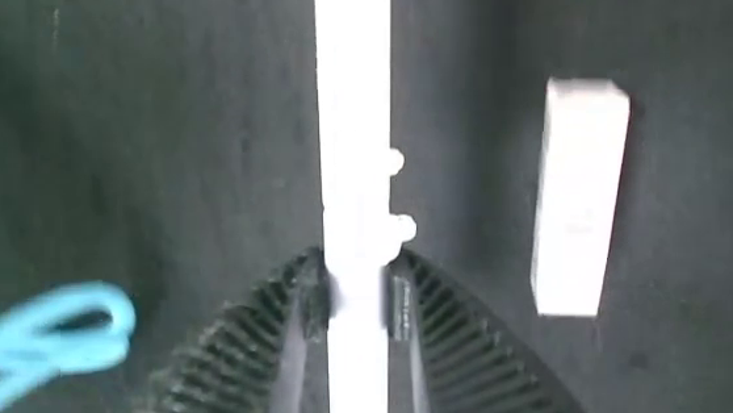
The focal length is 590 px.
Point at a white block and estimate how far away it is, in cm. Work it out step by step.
Pixel: (579, 196)
Endpoints: (569, 316), (590, 79)
Size in pixels = sqrt((590 - 569)**2 + (316 - 79)**2) = 238 px
Real size ~ 6.2 cm
Distance = focal length * real size / size in pixels = 590 * 6.2 / 238 = 15.4 cm
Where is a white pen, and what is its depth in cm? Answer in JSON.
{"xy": [351, 76], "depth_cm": 10.9}
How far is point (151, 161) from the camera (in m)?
0.17
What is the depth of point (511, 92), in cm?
15.2
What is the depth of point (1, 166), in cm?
17.1
